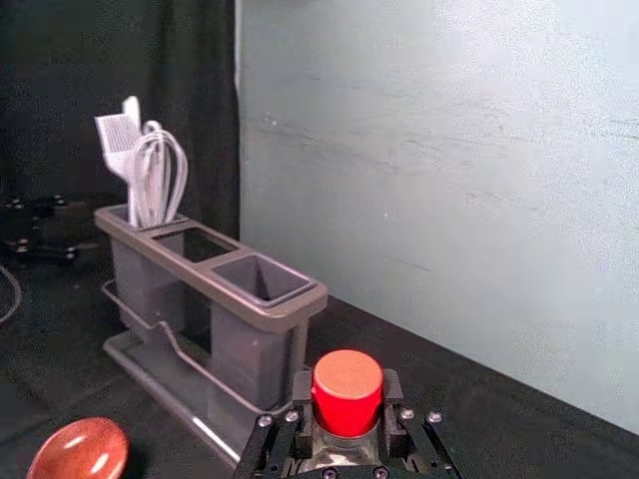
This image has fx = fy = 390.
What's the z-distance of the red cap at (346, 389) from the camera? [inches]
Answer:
Approximately 5.2 inches.
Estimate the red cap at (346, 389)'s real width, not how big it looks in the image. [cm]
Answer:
Approximately 2.5 centimeters.
